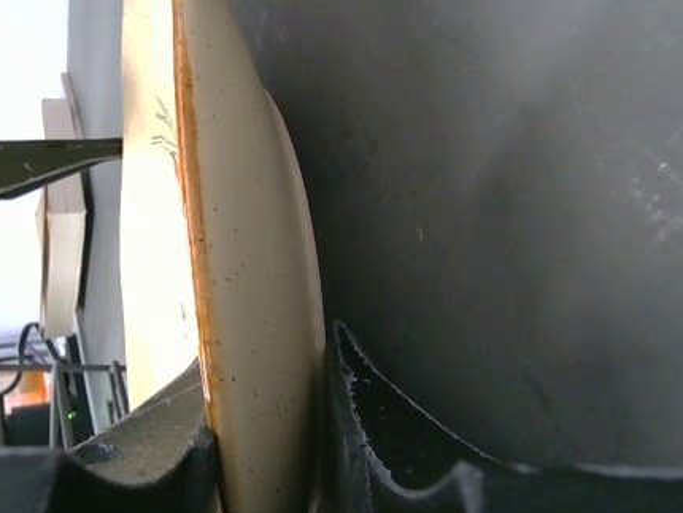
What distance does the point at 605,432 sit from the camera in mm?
85

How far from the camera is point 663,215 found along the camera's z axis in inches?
2.99

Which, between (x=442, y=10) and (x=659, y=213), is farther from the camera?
(x=442, y=10)

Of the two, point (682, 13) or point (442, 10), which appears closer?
point (682, 13)

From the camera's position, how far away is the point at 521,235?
95 millimetres

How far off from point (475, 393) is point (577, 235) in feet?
0.113

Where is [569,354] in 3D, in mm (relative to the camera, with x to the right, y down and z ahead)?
(32, 14, 90)

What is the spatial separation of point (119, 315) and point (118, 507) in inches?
15.81

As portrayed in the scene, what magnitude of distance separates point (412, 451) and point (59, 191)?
0.459m

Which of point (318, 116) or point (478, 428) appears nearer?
point (478, 428)

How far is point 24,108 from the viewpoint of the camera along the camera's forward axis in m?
0.675

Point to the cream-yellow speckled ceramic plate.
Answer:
[219, 224]

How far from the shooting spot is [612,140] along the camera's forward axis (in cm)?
8.1

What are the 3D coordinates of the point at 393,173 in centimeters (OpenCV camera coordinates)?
(1.0, -1.6, 12.3)

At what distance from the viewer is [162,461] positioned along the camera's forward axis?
6.8 centimetres

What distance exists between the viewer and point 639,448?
0.266 feet

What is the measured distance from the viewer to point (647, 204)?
3.05 inches

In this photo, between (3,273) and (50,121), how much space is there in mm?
416
